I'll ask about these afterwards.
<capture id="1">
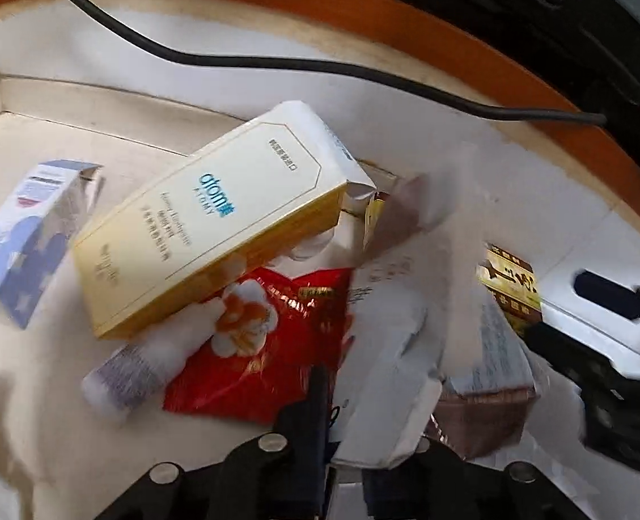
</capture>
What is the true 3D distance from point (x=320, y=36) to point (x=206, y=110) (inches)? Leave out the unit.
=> 3.6
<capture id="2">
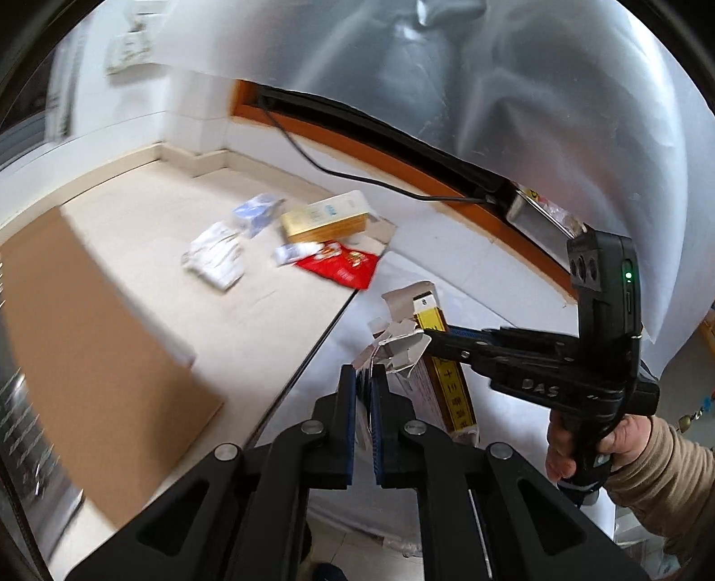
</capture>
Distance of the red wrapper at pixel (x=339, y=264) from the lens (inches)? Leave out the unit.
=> 14.4
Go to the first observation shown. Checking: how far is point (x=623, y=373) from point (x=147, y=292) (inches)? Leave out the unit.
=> 15.7
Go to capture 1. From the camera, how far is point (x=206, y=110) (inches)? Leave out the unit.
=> 8.3
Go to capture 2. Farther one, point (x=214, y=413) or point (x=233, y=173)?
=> point (x=233, y=173)
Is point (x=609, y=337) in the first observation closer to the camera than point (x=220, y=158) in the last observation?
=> Yes.
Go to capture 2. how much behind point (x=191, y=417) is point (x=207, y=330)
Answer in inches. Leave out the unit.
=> 2.9
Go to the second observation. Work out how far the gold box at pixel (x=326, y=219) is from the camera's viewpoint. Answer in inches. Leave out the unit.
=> 14.1
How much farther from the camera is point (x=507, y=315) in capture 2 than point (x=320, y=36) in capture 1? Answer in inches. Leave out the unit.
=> 11.1
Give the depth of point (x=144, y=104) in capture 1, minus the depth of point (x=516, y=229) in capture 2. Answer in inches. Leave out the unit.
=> -6.2
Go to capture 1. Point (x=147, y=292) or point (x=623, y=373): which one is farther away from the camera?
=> point (x=623, y=373)
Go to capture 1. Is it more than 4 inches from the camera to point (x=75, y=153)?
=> Yes.
